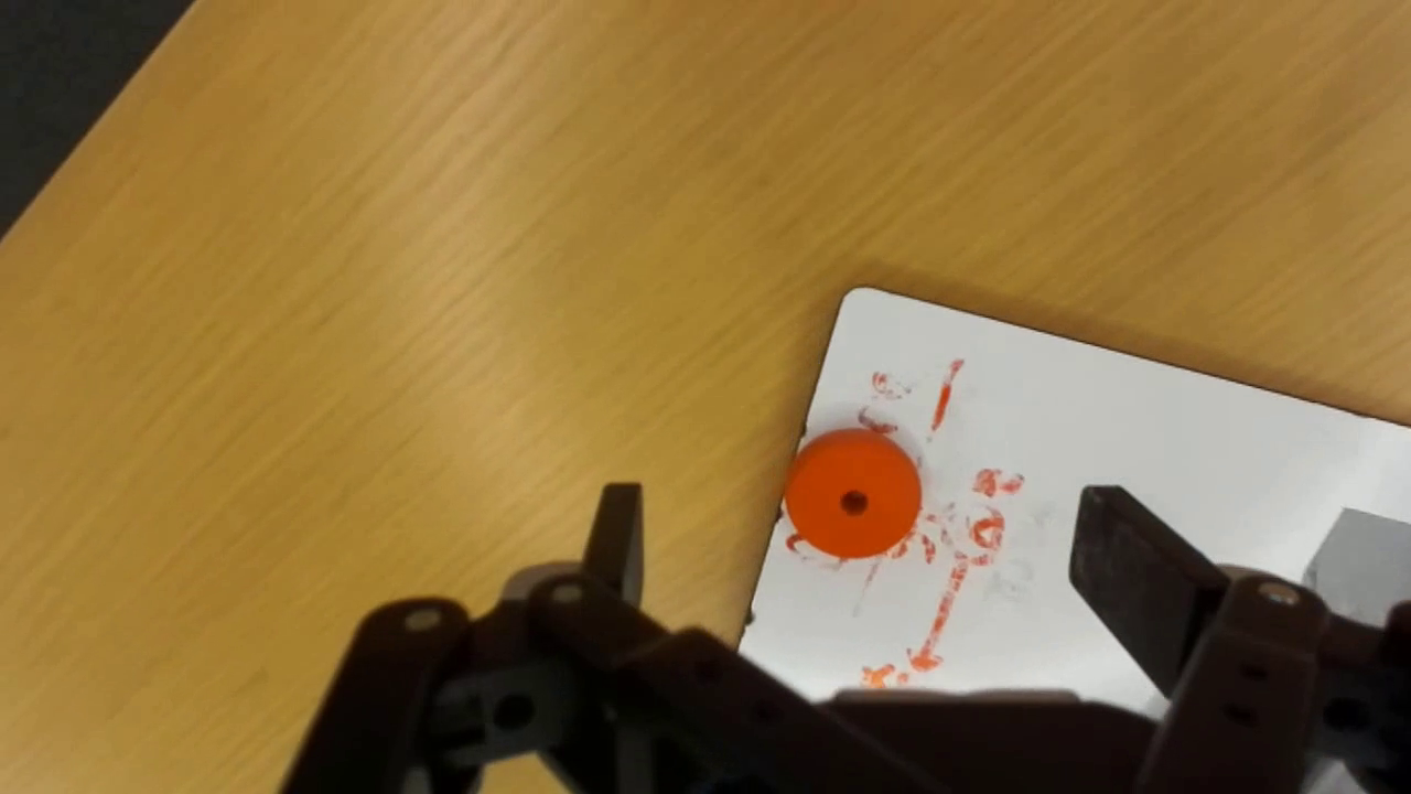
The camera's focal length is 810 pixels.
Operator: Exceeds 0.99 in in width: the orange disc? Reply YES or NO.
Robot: YES
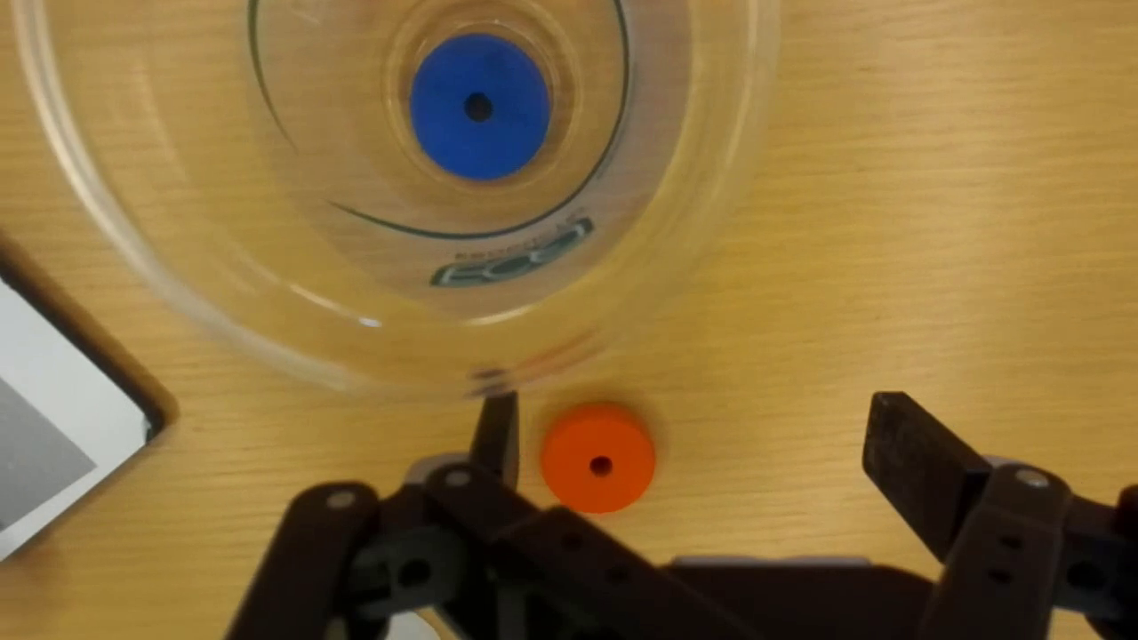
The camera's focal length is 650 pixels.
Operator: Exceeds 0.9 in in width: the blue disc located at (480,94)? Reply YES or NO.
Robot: YES
